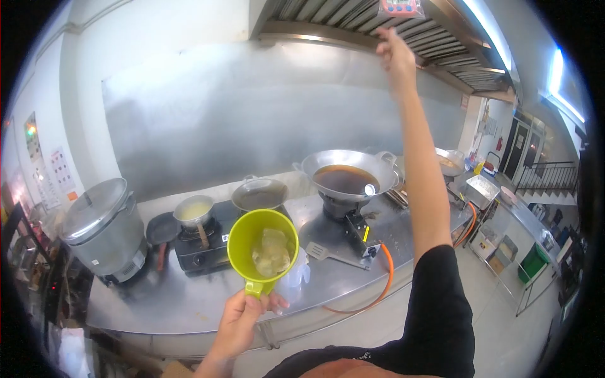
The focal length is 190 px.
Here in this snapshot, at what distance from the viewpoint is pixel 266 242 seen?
0.249m

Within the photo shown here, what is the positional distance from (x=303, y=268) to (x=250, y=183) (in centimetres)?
58.0

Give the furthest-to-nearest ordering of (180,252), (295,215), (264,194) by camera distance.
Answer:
1. (295,215)
2. (264,194)
3. (180,252)

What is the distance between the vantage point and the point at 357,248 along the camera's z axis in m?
0.902

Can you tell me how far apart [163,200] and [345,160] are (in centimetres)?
127.1

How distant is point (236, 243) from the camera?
0.224 metres

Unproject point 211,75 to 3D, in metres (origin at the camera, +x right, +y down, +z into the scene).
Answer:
(-0.469, -0.650, 0.855)

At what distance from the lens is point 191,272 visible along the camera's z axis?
0.751 m

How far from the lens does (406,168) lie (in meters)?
0.301

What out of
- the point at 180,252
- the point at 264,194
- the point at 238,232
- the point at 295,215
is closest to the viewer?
the point at 238,232

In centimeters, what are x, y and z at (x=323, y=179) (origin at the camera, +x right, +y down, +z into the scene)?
(15.6, -7.6, 110.5)

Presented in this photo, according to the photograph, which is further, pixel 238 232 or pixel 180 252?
pixel 180 252

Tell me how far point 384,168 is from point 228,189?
1.051m

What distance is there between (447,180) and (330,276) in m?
1.252

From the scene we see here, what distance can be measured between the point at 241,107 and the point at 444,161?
1.715 metres

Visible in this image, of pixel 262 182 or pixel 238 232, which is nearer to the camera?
pixel 238 232

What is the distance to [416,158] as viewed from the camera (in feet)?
0.888

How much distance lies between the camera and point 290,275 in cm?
72.8

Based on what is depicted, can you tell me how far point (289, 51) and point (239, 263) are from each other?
3.822 ft

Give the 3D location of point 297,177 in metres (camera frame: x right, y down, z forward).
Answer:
(0.011, -0.120, 1.505)

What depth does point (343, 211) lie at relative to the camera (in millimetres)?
1062

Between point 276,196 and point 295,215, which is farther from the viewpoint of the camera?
point 295,215

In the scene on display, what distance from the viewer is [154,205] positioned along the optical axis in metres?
1.079
